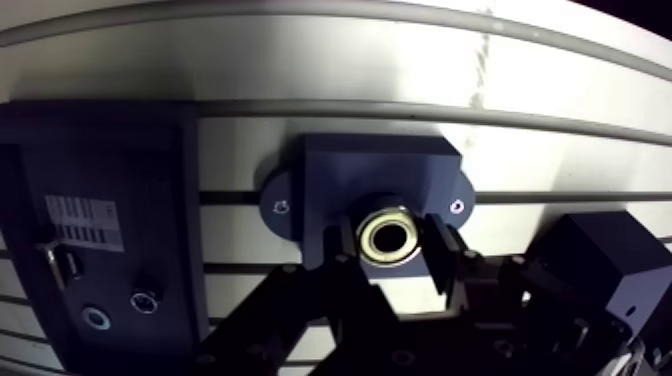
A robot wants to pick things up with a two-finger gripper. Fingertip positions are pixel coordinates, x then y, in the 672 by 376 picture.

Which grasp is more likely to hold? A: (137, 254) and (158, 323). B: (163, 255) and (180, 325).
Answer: A

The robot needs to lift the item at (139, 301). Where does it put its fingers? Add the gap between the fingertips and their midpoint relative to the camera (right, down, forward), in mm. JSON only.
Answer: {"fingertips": [[119, 280], [178, 304]], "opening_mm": 41, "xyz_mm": [-110, 64, 221]}

